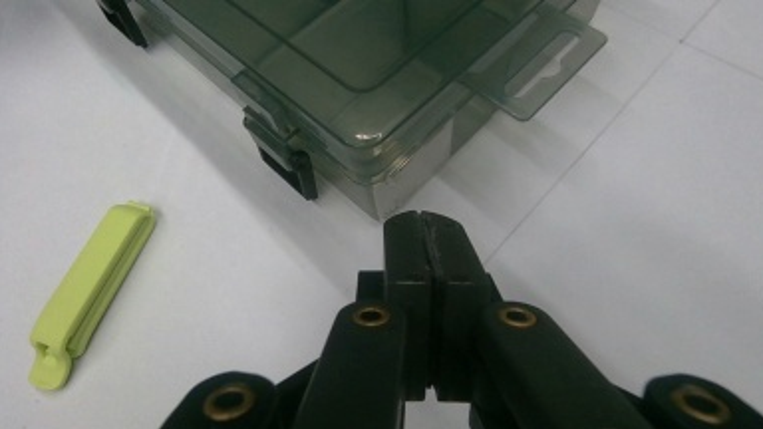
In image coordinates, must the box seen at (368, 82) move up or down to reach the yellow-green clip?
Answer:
down
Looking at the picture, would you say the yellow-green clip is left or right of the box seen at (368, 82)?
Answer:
left
